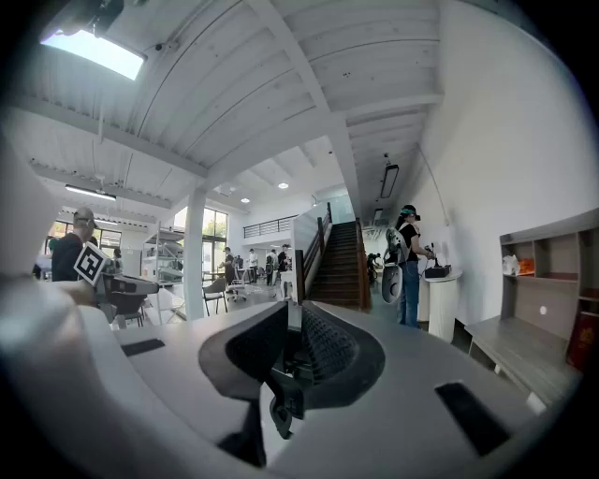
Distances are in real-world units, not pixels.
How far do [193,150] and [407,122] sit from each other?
291.2cm

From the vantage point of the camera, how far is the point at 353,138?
1.644 m

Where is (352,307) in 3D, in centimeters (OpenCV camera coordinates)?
(113.8, 147.0, 263.1)

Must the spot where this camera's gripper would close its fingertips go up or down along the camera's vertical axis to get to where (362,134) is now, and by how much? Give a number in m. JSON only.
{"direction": "up", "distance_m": 1.415}

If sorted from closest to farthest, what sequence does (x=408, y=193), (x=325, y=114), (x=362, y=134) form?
(x=325, y=114) < (x=362, y=134) < (x=408, y=193)

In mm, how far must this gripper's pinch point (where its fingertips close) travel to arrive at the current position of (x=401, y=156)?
2869

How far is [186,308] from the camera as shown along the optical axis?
181.0cm

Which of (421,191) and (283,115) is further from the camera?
(421,191)

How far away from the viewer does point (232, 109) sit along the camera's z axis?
3.686ft

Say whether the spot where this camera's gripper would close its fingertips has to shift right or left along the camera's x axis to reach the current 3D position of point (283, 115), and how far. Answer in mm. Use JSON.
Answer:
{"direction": "left", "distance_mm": 147}

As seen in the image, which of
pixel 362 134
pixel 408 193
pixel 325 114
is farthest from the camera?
pixel 408 193

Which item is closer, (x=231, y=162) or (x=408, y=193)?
(x=231, y=162)

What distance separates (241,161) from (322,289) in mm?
3220

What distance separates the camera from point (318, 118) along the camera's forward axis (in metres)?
1.191

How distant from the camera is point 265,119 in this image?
4.291 feet

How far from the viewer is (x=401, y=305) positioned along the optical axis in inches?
59.80

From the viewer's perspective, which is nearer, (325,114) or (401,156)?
(325,114)

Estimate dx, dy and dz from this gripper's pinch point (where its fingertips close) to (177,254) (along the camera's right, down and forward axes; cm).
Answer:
(-203.6, 27.0, 188.0)

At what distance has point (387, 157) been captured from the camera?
1.961 metres

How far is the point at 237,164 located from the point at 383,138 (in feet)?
6.828

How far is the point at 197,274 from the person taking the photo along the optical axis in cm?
201.6

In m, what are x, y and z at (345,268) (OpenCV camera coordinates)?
(1.381, 0.909, 3.847)

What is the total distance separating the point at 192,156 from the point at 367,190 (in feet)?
11.738

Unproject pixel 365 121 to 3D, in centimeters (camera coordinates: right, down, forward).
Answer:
(83.4, -140.4, 134.8)

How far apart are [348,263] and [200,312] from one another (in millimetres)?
3765

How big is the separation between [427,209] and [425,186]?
375mm

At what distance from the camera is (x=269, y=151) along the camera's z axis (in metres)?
1.557
